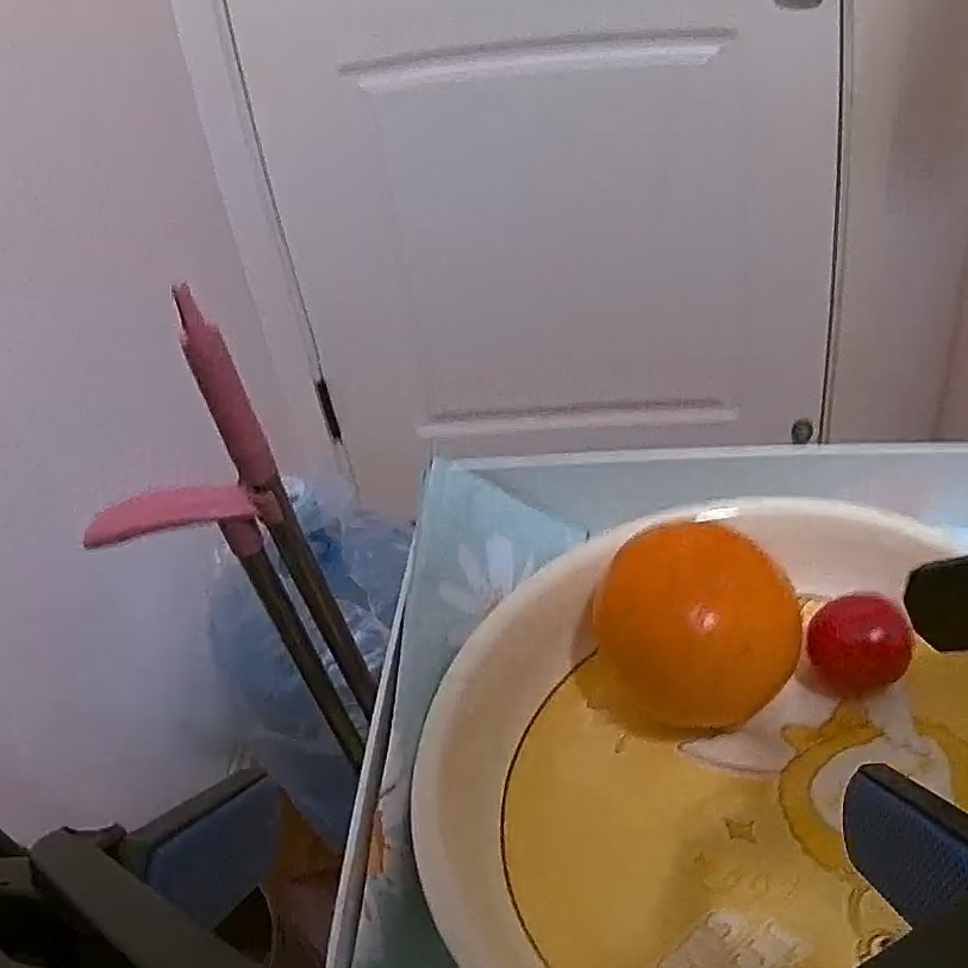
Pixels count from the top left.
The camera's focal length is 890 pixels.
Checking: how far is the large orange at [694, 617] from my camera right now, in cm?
23.6cm
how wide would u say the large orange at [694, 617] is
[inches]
2.4in
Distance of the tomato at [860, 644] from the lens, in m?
0.251m
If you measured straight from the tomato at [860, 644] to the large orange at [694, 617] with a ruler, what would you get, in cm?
5.5cm
